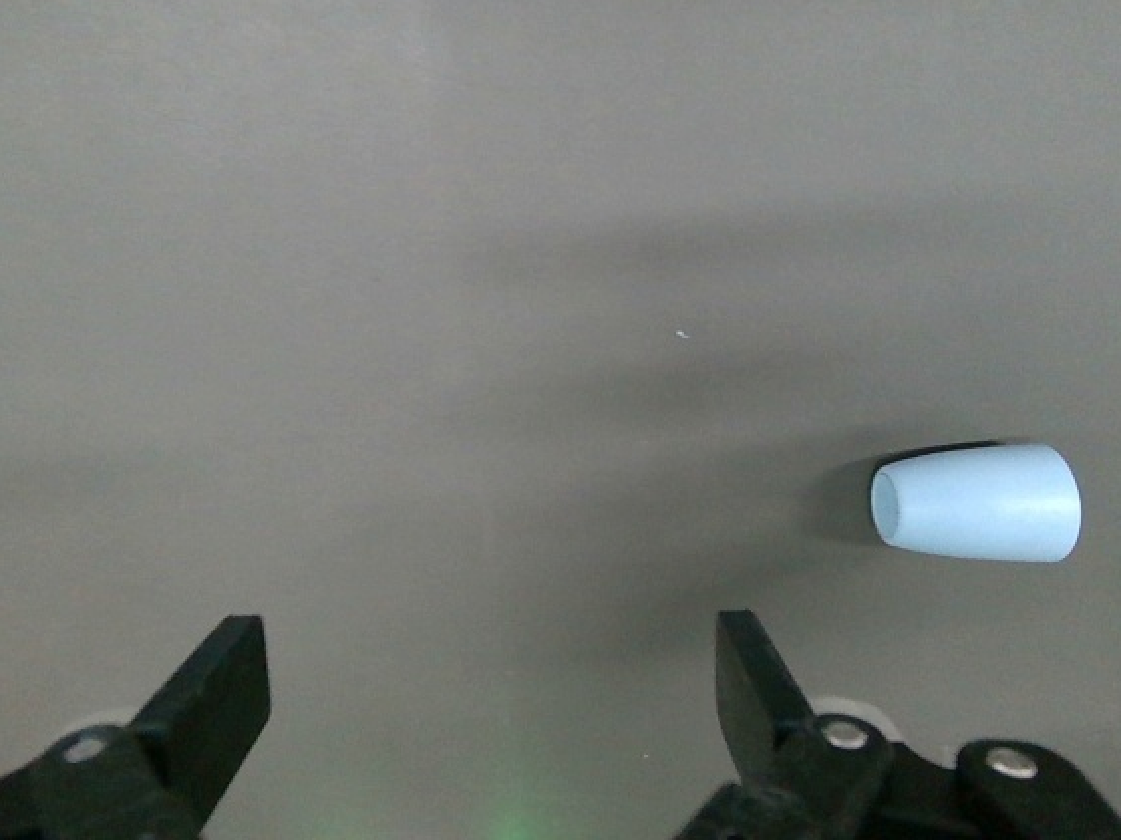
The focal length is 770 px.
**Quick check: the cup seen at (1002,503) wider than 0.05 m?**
Yes.

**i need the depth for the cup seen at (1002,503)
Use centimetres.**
47.6 cm.

